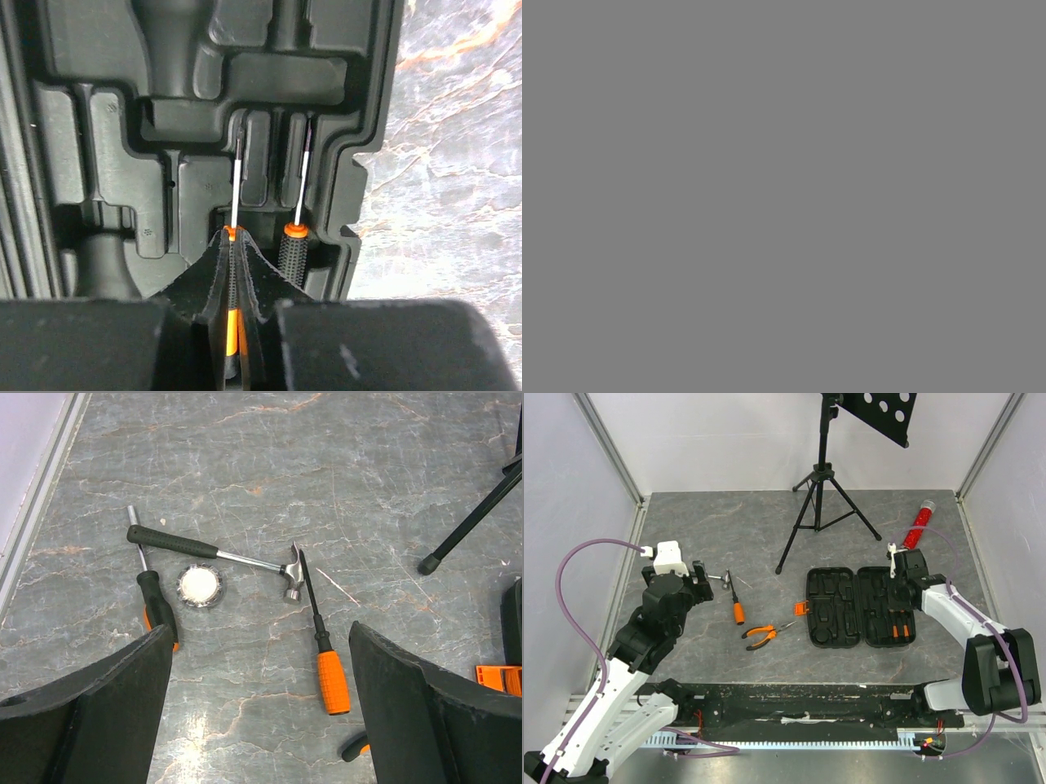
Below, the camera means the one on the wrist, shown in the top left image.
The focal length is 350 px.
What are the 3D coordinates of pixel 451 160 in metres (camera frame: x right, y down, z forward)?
(0.098, -0.018, 0.188)

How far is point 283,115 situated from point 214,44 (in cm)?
4.0

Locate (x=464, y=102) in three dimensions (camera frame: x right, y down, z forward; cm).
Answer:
(9.8, -4.5, 17.7)

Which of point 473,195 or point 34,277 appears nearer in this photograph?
point 34,277

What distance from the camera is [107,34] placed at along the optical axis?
133mm

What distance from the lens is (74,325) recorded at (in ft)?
0.10

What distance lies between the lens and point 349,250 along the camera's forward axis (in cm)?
16.5

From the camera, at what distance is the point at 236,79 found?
5.93 inches

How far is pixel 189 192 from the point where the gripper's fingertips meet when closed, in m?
0.03

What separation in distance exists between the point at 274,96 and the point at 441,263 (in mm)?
141

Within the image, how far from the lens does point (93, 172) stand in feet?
0.49

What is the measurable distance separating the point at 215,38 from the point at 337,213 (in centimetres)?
8.7

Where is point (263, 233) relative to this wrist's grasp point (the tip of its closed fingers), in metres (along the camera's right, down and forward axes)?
(0.013, 0.002, 0.032)

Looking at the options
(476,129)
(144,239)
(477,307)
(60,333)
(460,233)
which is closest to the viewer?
(60,333)

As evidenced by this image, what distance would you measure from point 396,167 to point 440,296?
93 millimetres

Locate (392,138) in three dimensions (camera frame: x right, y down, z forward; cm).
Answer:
(6.5, -2.9, 18.0)

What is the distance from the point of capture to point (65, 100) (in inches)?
5.24

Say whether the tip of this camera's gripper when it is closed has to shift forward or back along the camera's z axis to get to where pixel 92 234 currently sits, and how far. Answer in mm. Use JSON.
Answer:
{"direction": "forward", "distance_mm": 23}

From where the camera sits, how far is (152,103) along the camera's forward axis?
5.94 inches

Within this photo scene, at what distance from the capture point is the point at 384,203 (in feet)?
0.64

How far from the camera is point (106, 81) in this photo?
0.452 ft

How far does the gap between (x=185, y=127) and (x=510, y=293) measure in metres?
0.22

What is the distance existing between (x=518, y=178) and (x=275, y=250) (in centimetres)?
13.5

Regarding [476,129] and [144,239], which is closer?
[144,239]

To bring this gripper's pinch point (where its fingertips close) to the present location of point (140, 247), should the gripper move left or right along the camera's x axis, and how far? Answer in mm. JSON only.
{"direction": "left", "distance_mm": 45}

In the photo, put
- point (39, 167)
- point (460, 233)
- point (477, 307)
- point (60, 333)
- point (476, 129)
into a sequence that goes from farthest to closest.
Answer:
point (477, 307), point (460, 233), point (476, 129), point (39, 167), point (60, 333)

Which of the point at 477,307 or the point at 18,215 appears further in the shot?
the point at 477,307
